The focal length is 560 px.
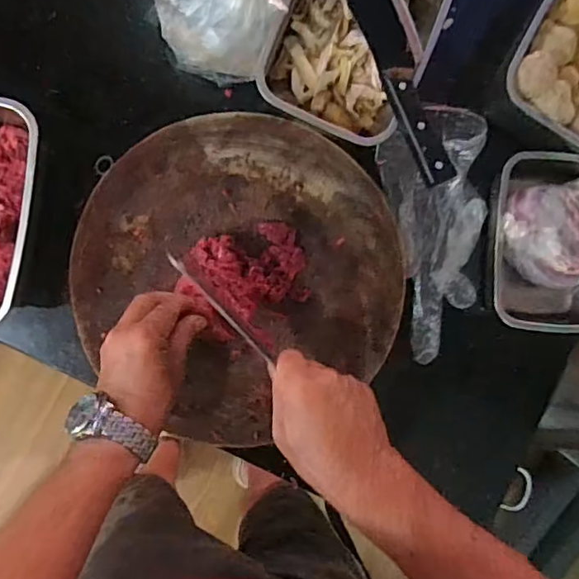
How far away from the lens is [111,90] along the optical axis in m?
0.59

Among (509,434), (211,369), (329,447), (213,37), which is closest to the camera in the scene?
(329,447)

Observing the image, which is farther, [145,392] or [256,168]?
[256,168]

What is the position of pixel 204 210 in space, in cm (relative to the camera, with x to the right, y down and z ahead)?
(-8.7, -8.1, 56.1)

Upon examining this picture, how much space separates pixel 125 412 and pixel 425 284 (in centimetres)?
35.0

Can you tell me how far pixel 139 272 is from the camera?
21.79 inches

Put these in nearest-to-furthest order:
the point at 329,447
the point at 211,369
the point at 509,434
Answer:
the point at 329,447, the point at 211,369, the point at 509,434

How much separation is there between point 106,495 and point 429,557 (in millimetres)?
239

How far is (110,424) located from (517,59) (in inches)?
19.91

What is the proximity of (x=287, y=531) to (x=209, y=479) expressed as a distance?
648 millimetres

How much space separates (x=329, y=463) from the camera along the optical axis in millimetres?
415

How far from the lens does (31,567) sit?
36.7cm

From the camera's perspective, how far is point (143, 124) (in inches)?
23.89

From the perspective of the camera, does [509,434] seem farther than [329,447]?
Yes

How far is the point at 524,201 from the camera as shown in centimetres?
58.1

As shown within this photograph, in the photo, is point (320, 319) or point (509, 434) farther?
point (509, 434)

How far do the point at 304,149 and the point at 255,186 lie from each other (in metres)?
0.06

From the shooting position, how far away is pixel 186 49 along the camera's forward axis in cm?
54.0

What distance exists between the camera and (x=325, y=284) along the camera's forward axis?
0.58 metres

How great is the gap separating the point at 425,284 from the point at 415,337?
6.0 cm

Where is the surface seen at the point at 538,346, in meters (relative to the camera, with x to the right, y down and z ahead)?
(0.280, 0.064, 0.650)

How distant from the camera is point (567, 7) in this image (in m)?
0.56

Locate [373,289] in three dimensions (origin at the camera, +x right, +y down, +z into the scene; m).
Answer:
(0.087, 0.000, 0.587)
